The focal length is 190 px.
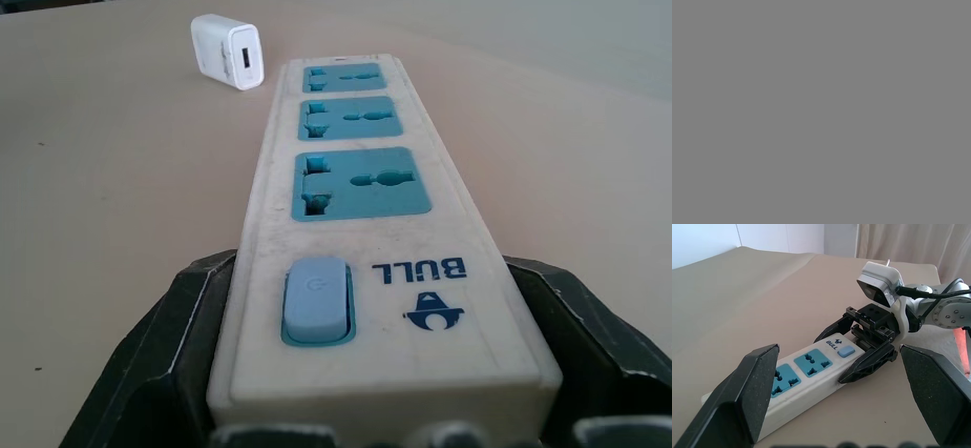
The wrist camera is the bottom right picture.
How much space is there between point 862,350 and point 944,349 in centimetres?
15.5

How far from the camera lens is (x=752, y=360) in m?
0.075

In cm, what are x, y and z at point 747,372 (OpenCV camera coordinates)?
(-2.8, 1.4, 6.8)

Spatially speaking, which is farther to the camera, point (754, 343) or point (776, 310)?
point (776, 310)

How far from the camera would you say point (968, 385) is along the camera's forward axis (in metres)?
0.062

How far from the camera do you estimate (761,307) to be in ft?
1.377

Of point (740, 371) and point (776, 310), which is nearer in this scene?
point (740, 371)

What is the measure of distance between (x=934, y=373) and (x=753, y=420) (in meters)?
0.073

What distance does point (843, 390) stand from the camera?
0.241 meters

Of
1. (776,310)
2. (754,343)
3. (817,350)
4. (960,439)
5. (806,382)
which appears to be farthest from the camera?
(776,310)

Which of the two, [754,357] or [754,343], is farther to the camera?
[754,343]

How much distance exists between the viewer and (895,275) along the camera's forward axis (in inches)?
7.99

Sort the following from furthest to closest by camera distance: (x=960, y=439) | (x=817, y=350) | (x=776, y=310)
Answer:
1. (x=776, y=310)
2. (x=817, y=350)
3. (x=960, y=439)

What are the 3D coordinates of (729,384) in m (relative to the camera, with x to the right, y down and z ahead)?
(-0.033, 0.017, 0.064)

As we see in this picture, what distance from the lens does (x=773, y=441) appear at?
0.192m

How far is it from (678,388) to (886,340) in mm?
291

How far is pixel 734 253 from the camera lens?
0.790 m

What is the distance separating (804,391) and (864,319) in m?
0.123

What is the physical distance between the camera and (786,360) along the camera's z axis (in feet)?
0.765

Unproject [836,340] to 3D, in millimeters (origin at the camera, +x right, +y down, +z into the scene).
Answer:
(21, 6, 264)

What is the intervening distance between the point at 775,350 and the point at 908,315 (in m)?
0.221

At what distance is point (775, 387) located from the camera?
0.660 ft

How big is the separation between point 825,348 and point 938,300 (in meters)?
0.169
